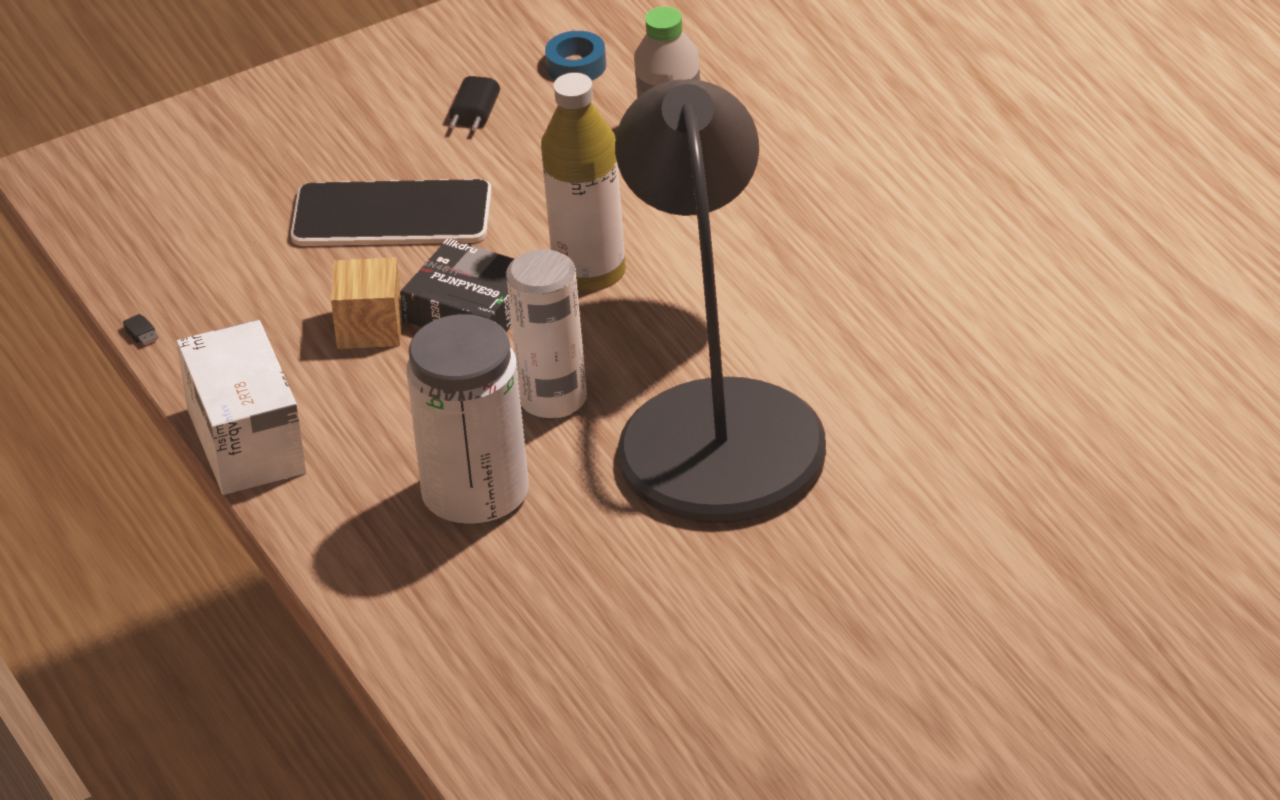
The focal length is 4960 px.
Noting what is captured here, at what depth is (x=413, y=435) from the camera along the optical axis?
12.690ft

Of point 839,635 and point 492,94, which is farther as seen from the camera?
point 492,94

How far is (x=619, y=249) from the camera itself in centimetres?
398.1

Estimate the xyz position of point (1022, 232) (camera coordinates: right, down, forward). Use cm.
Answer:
(30.9, -13.5, 401.2)

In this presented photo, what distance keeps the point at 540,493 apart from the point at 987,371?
0.369 m

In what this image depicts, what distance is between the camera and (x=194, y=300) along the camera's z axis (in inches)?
157.99

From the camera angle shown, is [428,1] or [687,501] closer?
[687,501]

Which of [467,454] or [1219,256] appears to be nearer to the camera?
[467,454]

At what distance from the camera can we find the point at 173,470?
520.0cm

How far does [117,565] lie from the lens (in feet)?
16.705

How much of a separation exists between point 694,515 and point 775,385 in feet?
0.501

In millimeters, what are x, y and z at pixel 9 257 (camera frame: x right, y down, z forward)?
(-698, -158, 5493)

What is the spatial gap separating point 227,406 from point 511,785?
0.421 m

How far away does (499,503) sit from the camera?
3770 millimetres

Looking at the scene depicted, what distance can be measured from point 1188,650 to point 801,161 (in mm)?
663

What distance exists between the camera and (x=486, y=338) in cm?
371.9

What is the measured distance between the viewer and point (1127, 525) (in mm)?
3736
